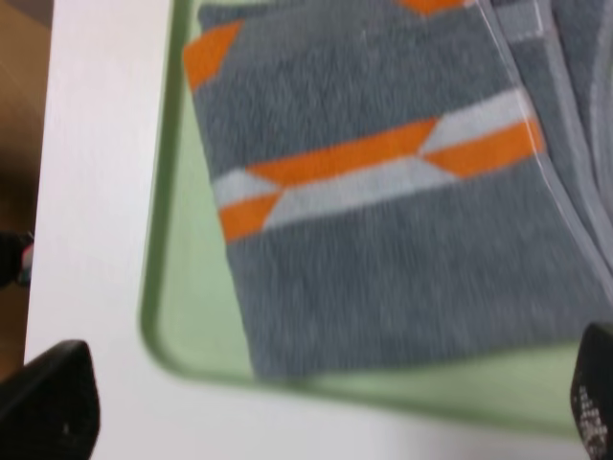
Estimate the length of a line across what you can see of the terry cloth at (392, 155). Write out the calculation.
Real span: about 15.6 cm
Endpoints: (365, 29), (438, 361)
Span in pixels = sqrt((438 - 365)^2 + (361 - 29)^2) = 340 px
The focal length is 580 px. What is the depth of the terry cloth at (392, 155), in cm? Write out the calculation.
Depth = focal length * real span / span in pixels = 580 * 15.6 / 340 = 26.6 cm
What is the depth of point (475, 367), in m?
0.26
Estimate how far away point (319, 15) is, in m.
0.29
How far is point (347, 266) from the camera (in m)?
0.26
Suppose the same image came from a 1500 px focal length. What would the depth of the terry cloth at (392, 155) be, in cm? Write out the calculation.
Depth = focal length * real span / span in pixels = 1500 * 15.6 / 340 = 68.8 cm
